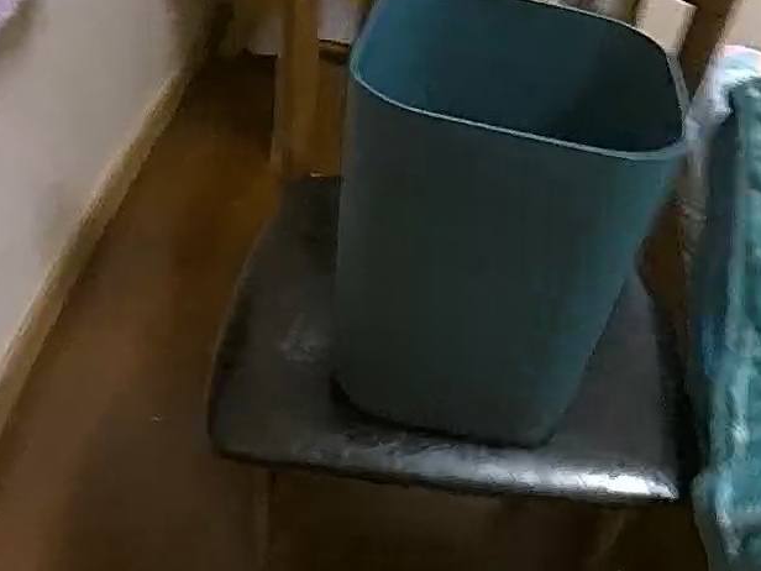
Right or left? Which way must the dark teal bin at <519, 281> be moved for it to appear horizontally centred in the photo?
left
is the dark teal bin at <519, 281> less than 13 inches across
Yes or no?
yes
